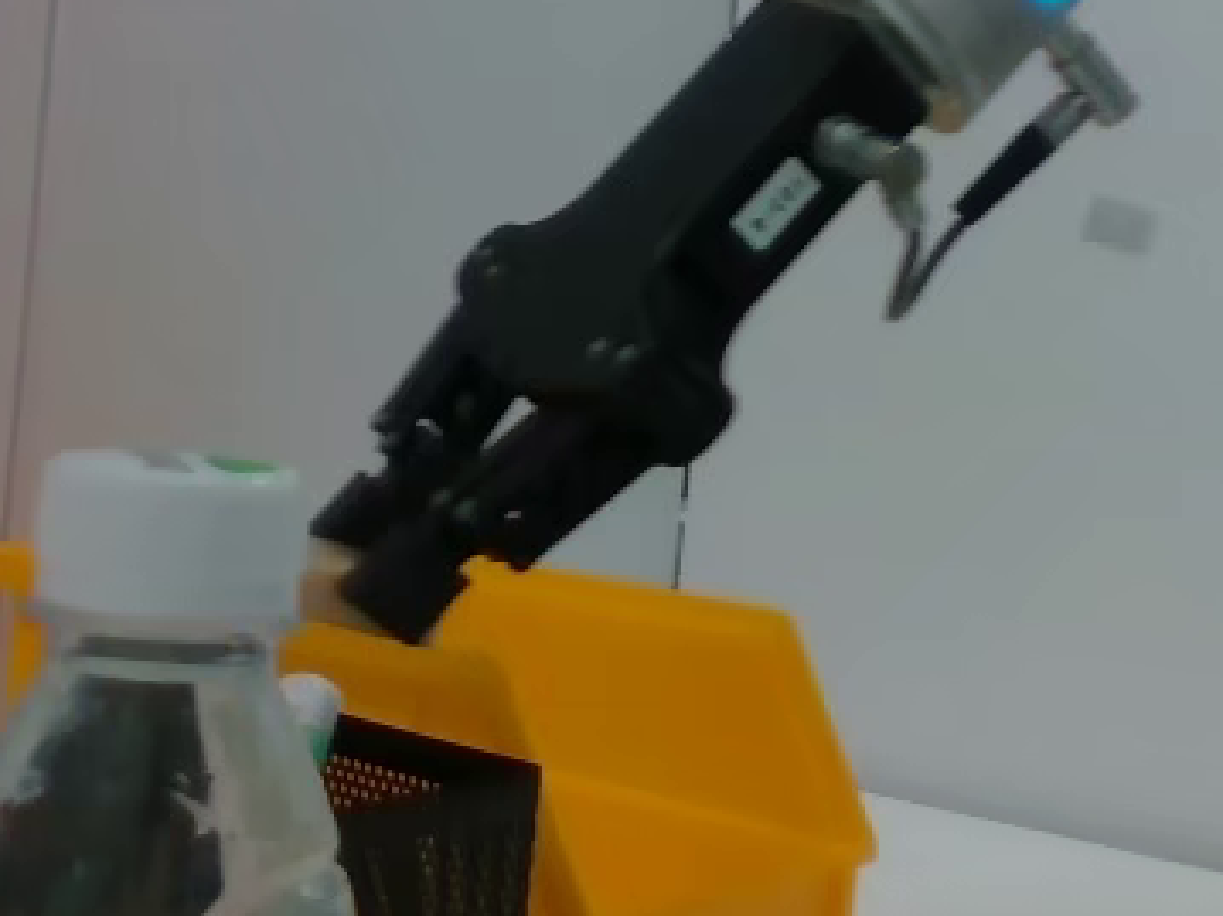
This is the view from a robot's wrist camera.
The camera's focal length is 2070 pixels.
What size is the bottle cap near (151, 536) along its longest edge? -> 0.031 metres.
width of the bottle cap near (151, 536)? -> 0.019 metres.
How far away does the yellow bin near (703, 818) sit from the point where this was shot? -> 0.599 metres.
